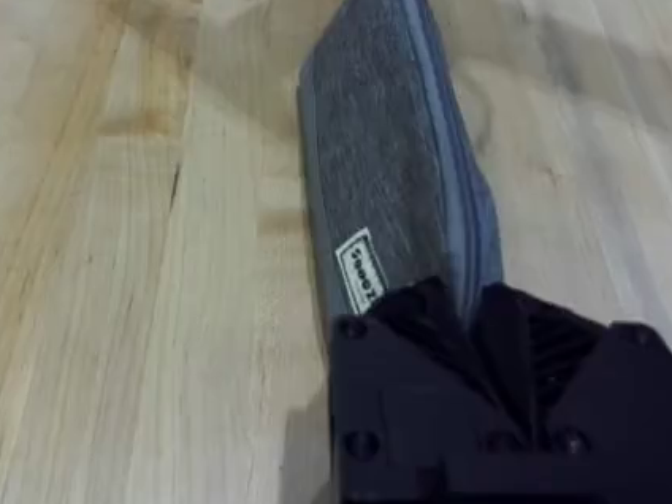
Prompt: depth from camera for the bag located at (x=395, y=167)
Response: 0.217 metres.

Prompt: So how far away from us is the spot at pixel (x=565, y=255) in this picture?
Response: 0.306 metres.

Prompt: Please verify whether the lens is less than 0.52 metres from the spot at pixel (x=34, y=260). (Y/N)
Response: Y.

